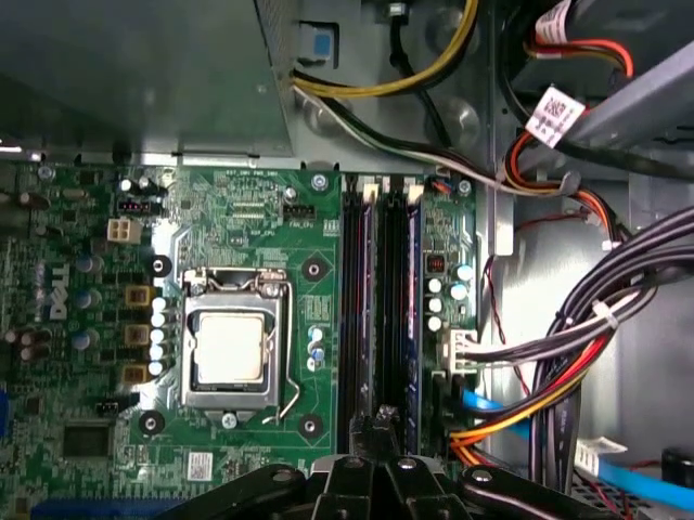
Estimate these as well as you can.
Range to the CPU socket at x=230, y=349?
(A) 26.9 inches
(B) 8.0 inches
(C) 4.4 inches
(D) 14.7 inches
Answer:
(B) 8.0 inches
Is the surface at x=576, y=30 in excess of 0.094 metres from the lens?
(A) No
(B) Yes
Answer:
(B) Yes
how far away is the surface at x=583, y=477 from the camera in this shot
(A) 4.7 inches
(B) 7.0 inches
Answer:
(B) 7.0 inches
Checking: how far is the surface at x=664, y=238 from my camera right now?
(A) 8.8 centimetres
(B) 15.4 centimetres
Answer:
(B) 15.4 centimetres
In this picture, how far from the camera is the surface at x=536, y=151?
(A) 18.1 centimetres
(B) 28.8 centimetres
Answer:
(A) 18.1 centimetres
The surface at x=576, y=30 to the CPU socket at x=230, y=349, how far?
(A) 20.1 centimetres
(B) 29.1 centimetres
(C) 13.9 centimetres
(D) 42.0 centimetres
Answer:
(A) 20.1 centimetres
